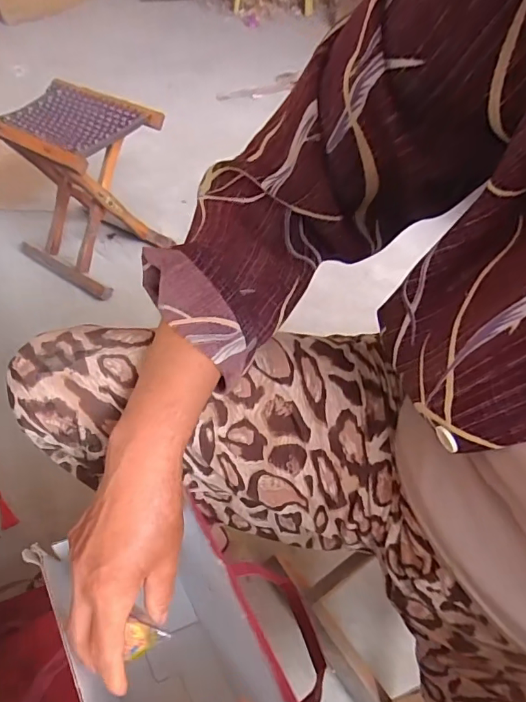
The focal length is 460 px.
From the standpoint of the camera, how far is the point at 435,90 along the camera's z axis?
25.4 centimetres

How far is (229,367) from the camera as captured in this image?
1.011 ft

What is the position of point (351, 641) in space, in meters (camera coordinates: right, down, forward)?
(0.118, 0.422, 0.642)

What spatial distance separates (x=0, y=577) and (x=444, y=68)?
773 mm

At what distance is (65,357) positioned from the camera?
335 millimetres

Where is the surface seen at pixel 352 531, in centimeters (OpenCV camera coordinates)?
(7.2, 16.7, 41.6)

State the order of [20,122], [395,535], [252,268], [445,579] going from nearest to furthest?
1. [252,268]
2. [445,579]
3. [395,535]
4. [20,122]

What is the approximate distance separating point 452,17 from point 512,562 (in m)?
0.274

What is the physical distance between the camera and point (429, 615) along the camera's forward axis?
0.368 m

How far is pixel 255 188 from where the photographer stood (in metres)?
0.316

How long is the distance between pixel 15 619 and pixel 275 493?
372 mm

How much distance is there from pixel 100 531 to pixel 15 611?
365 millimetres

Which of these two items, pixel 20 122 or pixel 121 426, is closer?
pixel 121 426

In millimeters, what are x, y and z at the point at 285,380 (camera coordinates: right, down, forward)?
(11, 30, 381)

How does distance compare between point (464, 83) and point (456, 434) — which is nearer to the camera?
point (464, 83)

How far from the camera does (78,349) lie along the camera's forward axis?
1.121 feet

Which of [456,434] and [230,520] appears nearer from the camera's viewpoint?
[456,434]

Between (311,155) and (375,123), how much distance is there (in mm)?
39

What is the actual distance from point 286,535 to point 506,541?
0.210m

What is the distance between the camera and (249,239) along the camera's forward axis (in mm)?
310

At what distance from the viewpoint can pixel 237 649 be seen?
1.636 ft

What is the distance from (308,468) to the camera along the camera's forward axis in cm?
39.3

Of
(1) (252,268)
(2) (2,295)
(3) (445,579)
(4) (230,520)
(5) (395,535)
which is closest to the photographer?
(1) (252,268)
